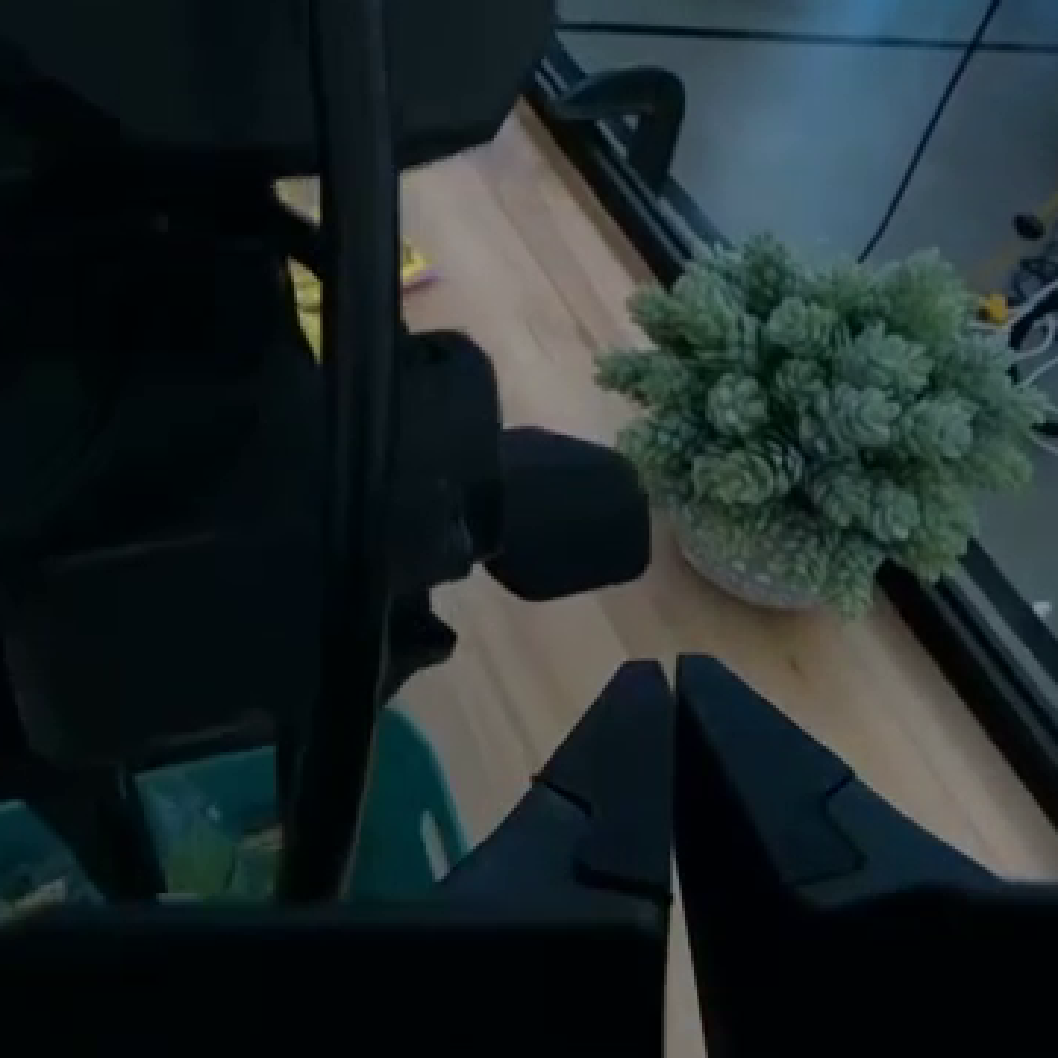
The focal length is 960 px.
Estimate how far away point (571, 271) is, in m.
0.537
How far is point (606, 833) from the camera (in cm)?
6.6
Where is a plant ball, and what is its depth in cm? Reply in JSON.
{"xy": [824, 412], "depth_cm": 30.6}
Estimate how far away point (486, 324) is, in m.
0.490
